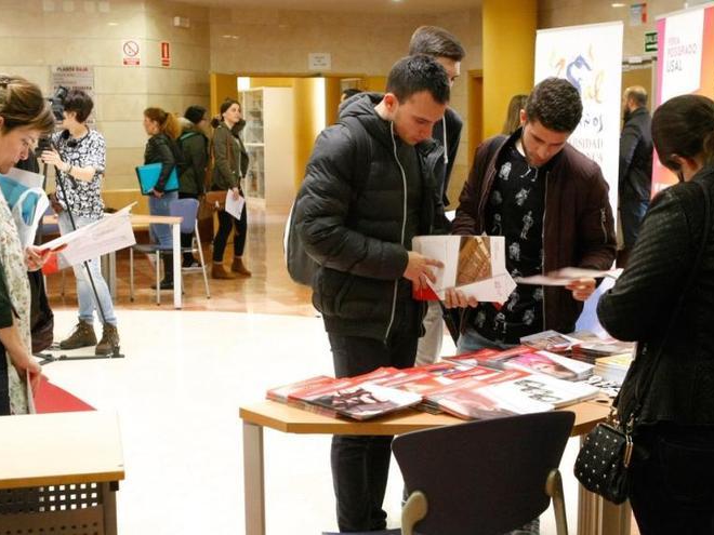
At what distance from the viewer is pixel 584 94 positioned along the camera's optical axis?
6555 millimetres

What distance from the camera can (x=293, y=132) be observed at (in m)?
19.8

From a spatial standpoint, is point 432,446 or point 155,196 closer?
point 432,446

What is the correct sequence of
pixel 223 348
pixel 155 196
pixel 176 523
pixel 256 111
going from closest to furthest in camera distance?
pixel 176 523
pixel 223 348
pixel 155 196
pixel 256 111

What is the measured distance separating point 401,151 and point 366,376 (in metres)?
0.72

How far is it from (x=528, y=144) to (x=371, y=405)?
3.82 feet

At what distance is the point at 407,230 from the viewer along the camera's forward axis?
10.7ft

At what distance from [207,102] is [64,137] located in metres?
7.55

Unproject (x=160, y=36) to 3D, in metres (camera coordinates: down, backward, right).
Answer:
(-2.96, -13.57, -2.51)

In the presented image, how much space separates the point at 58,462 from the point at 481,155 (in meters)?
1.80

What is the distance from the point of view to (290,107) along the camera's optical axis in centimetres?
1982

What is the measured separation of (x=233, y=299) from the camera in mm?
9322

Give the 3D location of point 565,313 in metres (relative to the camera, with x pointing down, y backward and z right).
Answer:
(0.15, -3.45, 0.68)

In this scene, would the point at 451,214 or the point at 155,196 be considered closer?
the point at 451,214

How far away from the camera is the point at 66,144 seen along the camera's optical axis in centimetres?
704

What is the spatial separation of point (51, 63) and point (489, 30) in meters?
5.38

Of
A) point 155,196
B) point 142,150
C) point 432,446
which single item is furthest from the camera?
point 142,150

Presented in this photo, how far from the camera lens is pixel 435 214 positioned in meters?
3.45

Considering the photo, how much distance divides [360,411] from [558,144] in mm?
1206

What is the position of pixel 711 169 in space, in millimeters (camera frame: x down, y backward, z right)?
(-202, -2162, 726)

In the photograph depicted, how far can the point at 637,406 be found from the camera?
2.24m

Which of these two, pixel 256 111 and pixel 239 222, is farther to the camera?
pixel 256 111

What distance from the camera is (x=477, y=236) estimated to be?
10.8 ft
